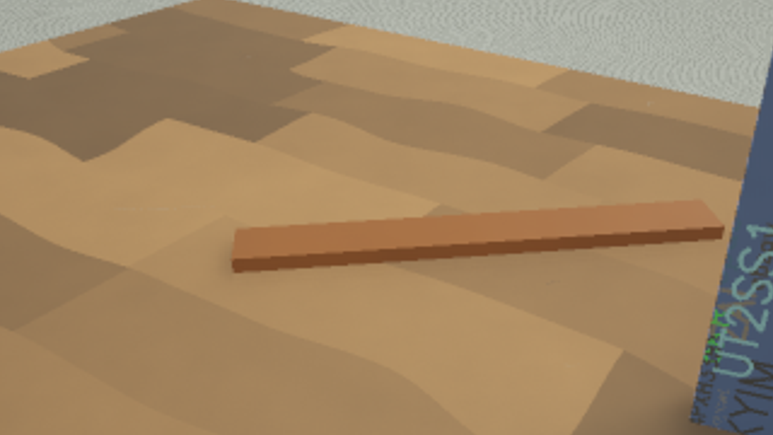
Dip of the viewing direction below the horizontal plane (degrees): 28
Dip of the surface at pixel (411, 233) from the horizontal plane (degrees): 0
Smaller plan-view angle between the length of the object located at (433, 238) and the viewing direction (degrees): 86
